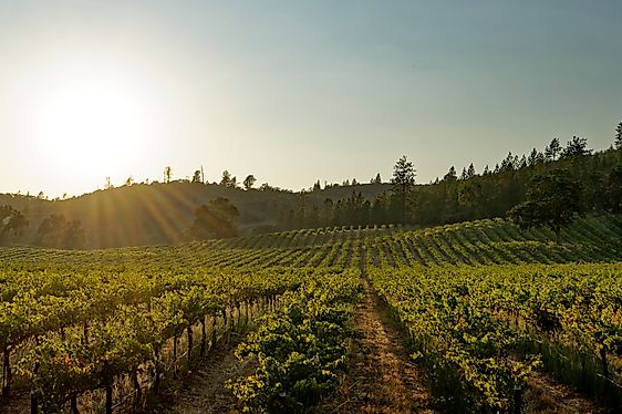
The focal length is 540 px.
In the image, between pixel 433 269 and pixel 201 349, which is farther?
pixel 433 269

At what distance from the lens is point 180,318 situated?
21.4m

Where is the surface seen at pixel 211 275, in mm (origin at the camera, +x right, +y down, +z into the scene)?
(-8852, 6142, 51339)

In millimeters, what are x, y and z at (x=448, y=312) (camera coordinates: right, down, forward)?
(5689, 4343, 22272)

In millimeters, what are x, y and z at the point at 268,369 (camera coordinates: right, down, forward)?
(-952, 3779, 13217)

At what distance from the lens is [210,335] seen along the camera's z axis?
100 feet

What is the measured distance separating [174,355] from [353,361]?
7639mm

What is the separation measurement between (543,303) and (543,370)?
157 inches

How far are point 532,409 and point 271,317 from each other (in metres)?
10.4

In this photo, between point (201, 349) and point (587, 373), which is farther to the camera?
point (201, 349)

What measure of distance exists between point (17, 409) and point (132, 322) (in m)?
4.10

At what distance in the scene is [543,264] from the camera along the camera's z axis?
217ft

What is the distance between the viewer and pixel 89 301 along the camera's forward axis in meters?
27.5

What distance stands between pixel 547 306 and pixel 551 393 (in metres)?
6.17

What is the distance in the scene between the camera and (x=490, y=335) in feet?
47.9

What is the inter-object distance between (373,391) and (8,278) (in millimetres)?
38218

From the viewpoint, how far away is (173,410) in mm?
18954

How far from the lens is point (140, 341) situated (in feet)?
60.9

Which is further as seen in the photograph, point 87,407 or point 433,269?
point 433,269

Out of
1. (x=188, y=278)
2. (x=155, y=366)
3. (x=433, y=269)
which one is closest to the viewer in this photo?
(x=155, y=366)

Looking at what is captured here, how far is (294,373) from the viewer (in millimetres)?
13404

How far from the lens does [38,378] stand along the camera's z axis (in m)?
13.7

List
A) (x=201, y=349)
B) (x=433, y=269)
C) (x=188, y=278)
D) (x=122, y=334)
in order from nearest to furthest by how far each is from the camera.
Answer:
(x=122, y=334) < (x=201, y=349) < (x=188, y=278) < (x=433, y=269)
